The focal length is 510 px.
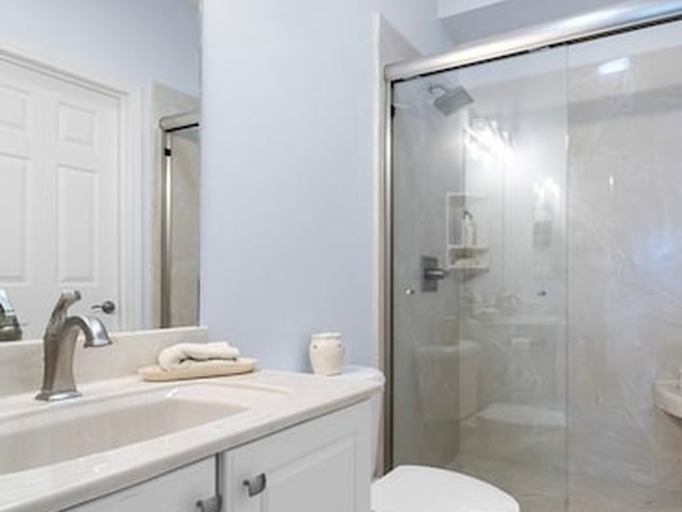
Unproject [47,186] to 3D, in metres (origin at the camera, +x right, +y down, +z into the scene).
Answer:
(-0.58, -0.13, 1.14)

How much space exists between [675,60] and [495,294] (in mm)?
1394

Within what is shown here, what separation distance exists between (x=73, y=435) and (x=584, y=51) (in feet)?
8.27

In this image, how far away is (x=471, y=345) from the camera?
7.74ft

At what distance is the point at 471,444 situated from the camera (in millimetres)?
2304

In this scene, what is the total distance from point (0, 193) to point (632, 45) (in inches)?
101

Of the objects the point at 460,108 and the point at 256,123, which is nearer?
the point at 256,123

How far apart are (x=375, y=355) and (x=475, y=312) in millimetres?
597

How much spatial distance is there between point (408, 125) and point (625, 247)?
1.21m

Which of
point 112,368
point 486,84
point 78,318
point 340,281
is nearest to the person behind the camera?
point 78,318

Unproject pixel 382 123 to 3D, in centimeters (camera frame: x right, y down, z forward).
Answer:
(19, -53, 210)

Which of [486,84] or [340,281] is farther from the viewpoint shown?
[486,84]

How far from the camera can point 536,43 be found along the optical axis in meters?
1.82

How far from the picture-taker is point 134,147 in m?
1.27

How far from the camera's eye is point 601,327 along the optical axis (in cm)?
236

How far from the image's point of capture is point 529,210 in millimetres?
2241

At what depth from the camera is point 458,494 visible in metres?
1.35

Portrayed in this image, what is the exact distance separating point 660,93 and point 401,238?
145cm

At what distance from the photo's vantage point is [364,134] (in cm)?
201

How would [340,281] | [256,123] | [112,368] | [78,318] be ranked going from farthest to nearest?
[340,281]
[256,123]
[112,368]
[78,318]

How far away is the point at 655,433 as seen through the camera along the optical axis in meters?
2.19

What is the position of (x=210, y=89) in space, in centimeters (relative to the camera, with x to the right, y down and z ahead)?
(-32, -43, 142)

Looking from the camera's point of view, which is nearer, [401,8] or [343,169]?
[343,169]
